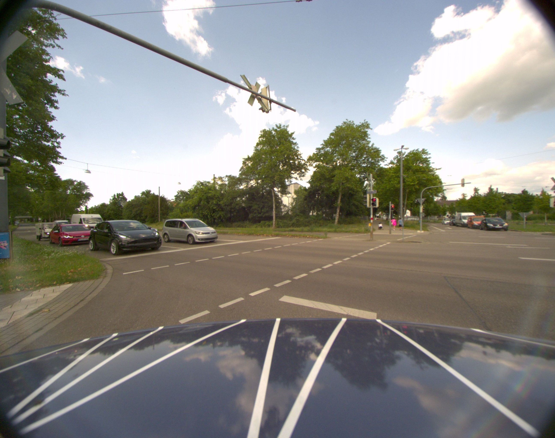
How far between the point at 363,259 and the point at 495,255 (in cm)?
556

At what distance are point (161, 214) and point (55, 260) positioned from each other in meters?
56.6

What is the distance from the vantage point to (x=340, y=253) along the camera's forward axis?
29.3ft

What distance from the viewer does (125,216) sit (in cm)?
6484

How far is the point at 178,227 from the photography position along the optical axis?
12715 millimetres

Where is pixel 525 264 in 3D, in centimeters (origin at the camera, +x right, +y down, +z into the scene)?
(816, 143, 645)

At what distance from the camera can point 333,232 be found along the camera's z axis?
2180 cm

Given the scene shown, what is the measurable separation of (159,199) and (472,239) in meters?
64.6

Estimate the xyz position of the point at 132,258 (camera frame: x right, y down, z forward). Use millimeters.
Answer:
(-6637, 1691, 8850)

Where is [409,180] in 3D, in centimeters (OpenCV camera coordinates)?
(2065, -642, 3076)

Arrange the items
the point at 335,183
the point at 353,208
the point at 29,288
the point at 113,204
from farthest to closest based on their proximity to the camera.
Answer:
1. the point at 113,204
2. the point at 353,208
3. the point at 335,183
4. the point at 29,288

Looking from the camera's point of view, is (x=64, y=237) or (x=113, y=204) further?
(x=113, y=204)

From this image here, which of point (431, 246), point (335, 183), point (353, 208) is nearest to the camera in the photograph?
point (431, 246)

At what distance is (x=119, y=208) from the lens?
74781 mm

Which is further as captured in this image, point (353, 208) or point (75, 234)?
point (353, 208)

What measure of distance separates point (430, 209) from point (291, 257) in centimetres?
7482

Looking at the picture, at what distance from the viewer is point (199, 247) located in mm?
11566

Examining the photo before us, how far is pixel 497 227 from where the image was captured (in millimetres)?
22746

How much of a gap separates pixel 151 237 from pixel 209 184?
1045 inches

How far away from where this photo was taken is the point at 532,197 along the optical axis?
130ft

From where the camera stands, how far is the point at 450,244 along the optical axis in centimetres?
1111

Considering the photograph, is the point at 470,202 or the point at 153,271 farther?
the point at 470,202

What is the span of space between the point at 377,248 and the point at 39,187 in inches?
1691
